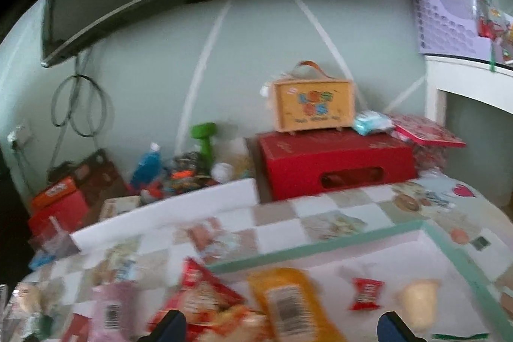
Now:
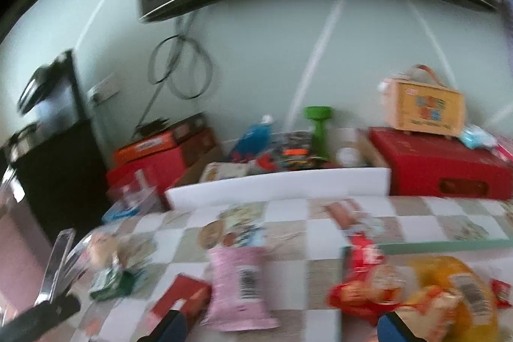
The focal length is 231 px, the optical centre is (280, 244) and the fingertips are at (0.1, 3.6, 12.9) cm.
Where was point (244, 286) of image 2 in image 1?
[107, 319]
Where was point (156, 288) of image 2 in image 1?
[63, 327]
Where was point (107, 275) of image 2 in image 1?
[33, 321]
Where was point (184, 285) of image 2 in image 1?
[76, 323]
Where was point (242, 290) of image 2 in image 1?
[106, 322]
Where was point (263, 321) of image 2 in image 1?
out of view
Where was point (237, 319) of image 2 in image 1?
out of view
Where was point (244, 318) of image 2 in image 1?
out of view
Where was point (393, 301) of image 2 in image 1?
[212, 322]
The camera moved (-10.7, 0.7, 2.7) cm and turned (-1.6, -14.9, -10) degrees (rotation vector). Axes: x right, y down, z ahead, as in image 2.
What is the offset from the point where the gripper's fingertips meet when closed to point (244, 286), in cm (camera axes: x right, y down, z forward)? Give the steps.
Match in image 1: (107, 319)
Lens distortion: too large to triangulate
Depth ≈ 19.8 cm
Right of the camera = (x - centre x) × depth / focal length = (244 - 280) × 19.8 / 231 = -3.1 cm
Down from the camera = (y - centre y) × depth / focal length = (286 - 244) × 19.8 / 231 = 3.6 cm
From the fingertips = (right, down, depth) - fingertips = (-3.1, 3.6, 19.8) - (0.1, 3.6, 12.9) = (-3.2, 0.0, 6.9) cm
Would closing now pinch that exact spot? no
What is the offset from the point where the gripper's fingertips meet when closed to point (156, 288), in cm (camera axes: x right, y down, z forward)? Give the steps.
Match in image 1: (63, 327)
Lens distortion: too large to triangulate
Depth ≈ 25.8 cm
Right of the camera ≈ -15.6 cm
Down from the camera ≈ 5.5 cm
From the fingertips = (right, down, depth) - fingertips = (-15.6, 5.5, 25.8) - (0.1, 3.6, 12.9) = (-15.7, 1.9, 12.9) cm
Would closing now pinch that exact spot? no
